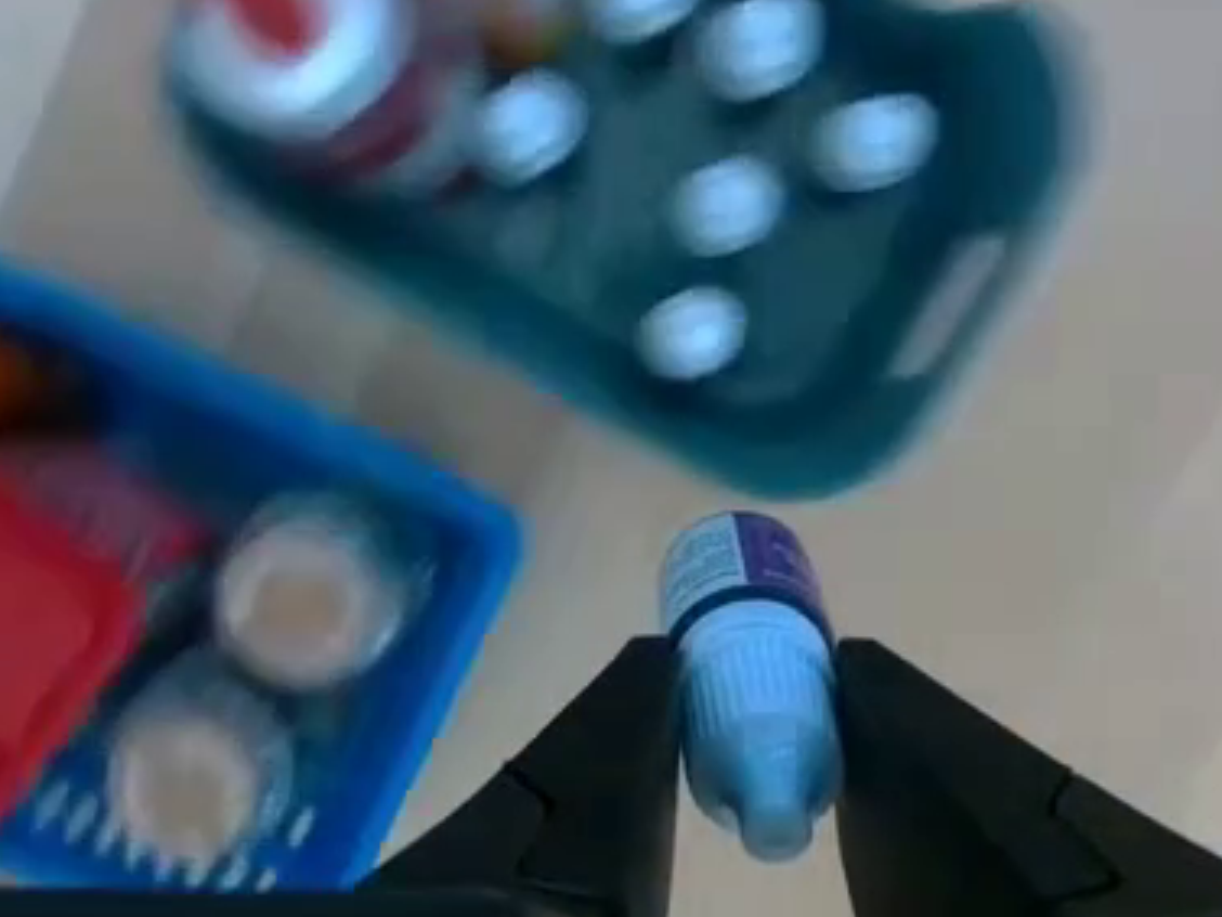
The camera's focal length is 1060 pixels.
> If I tell someone to run a cable straight from the camera to one object, which needs more cable, the white cap located at x=758, y=40 or the small white-capped bottle located at x=745, y=619?
the white cap
> Dragging both straight at the camera, does the small white-capped bottle located at x=745, y=619 reach it after the white cap located at x=758, y=40?
no
> Viewing this photo on a small screen that starts at the top and scrolls down, which of the white cap located at x=758, y=40 or the small white-capped bottle located at x=745, y=619 comes into view first?
the white cap
